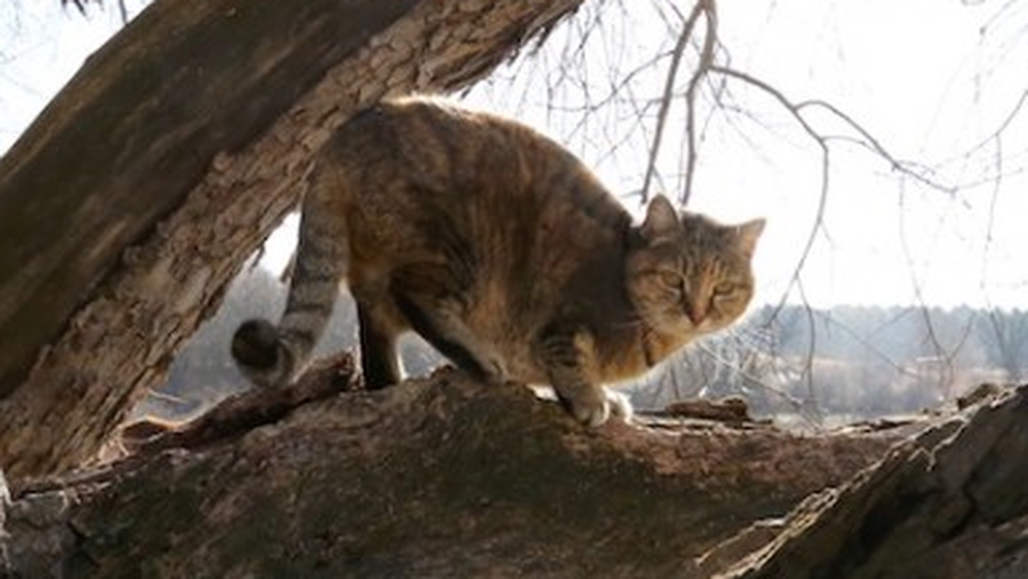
### How do the tabby cat and the spot at column 172, row 574 compare, which is closer to the camera?
the spot at column 172, row 574

### What depth would a depth sensor at the camera report for the spot at column 839, row 345? A rough figure will do.
2.1 m

### What's the z-distance of the spot at column 396, row 422 from the camera? A rough figure will do.
1.6 m

### Let me know whether the spot at column 367, row 246 is farther from the camera than 3.9 m.
nope

